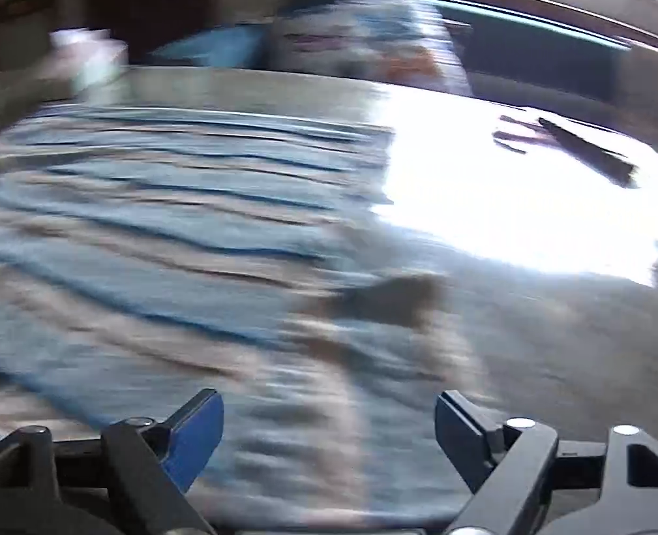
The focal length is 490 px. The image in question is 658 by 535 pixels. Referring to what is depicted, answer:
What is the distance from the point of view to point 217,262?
27.6 centimetres

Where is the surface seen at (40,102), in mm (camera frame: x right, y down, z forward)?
(-400, -232, 558)

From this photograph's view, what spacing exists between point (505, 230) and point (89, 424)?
29.6 centimetres

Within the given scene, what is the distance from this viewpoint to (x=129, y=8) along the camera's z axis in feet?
7.238

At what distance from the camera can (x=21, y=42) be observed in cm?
223.0

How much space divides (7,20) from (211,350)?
100.76 inches

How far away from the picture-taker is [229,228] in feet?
1.012

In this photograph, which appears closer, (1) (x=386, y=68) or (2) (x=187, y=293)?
(2) (x=187, y=293)

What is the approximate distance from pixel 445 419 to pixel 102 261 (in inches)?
9.23

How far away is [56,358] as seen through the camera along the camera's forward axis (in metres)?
0.209

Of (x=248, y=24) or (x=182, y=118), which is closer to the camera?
(x=182, y=118)

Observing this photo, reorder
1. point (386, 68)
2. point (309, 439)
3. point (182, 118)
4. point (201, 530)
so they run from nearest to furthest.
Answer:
point (201, 530), point (309, 439), point (182, 118), point (386, 68)

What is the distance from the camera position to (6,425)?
6.80 inches

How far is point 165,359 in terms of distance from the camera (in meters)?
0.214

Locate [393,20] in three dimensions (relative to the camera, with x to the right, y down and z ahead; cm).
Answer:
(22.7, -87.2, 154.3)

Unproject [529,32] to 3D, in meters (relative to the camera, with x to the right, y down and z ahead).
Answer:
(0.769, -0.911, 1.597)

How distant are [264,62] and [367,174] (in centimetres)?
142.5

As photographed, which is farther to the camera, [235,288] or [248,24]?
[248,24]

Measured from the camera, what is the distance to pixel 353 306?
25.0cm

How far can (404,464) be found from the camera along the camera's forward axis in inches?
7.17

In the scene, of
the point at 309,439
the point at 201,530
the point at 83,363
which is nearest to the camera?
the point at 201,530

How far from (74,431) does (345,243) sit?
0.192 m

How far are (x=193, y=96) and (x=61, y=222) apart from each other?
305 mm
